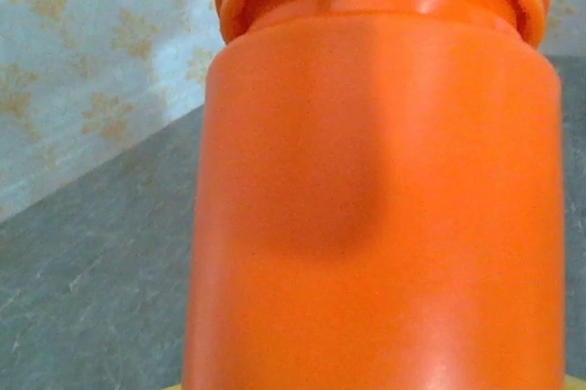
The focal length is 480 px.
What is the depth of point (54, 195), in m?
0.450
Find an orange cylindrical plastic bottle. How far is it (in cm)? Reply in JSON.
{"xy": [373, 350], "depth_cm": 5.0}
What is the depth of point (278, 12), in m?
0.061
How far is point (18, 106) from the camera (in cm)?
42.4
